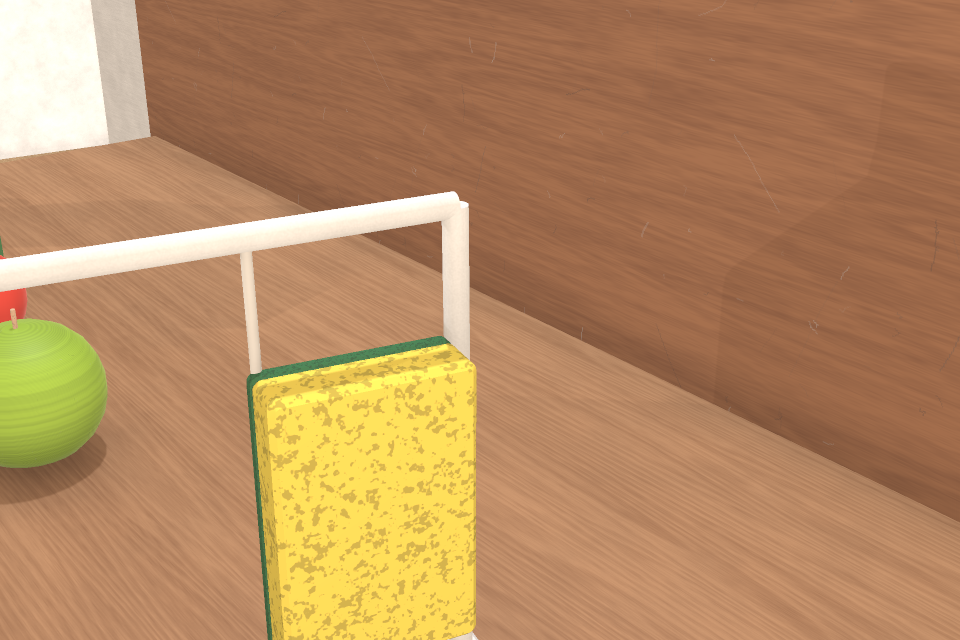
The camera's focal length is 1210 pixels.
Say the depth of the sponge at column 367, row 493.
A) 15.3 in
B) 10.5 in
C) 7.3 in
A
hey which is further back, the spot at pixel column 81, row 68 or the spot at pixel column 456, row 315
A) the spot at pixel column 456, row 315
B) the spot at pixel column 81, row 68
B
What distance separates the spot at pixel column 75, row 288 from the camera?
A) 51.8 in
B) 33.9 in
B
Give me the range from the camera to the spot at pixel column 787, row 284.
A) 6.9 in
B) 16.2 in
C) 24.8 in
D) 10.6 in
C
So how far away from us is the spot at pixel column 542, row 441 in this picture?
A) 13.9 in
B) 25.8 in
B
Taking the spot at pixel column 459, row 356 as the reference, how far behind it is the spot at pixel column 825, row 505 in depth?
A) 5.3 in
B) 8.0 in
C) 3.5 in
D) 12.1 in
B
